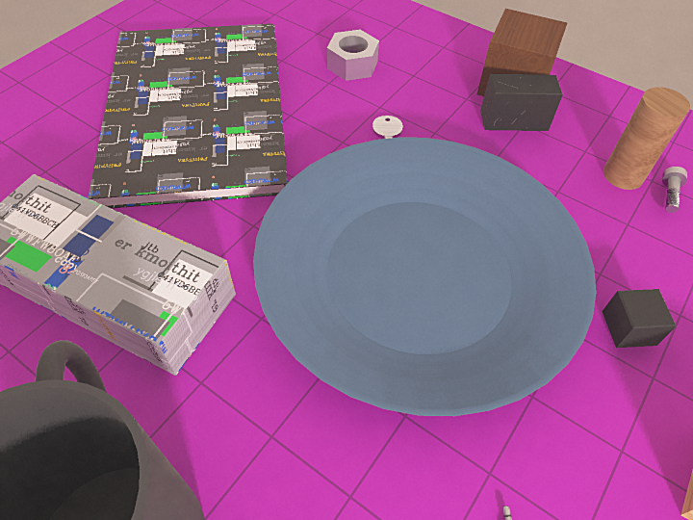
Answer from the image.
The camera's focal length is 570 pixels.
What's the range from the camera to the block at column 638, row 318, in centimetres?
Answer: 31.5
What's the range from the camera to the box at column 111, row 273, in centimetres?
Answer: 31.1
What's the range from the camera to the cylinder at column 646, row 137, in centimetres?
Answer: 36.9
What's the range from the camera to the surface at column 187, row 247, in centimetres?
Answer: 32.2
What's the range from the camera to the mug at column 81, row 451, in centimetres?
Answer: 25.3
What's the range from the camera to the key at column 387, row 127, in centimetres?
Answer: 43.5
